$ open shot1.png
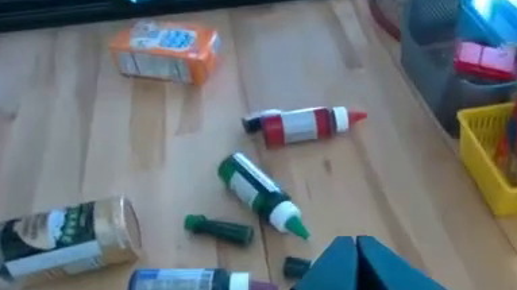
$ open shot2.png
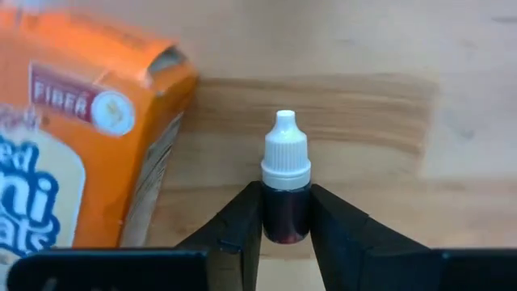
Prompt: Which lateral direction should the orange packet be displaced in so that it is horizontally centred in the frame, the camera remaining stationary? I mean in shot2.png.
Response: right

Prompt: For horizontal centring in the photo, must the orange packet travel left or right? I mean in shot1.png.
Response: right

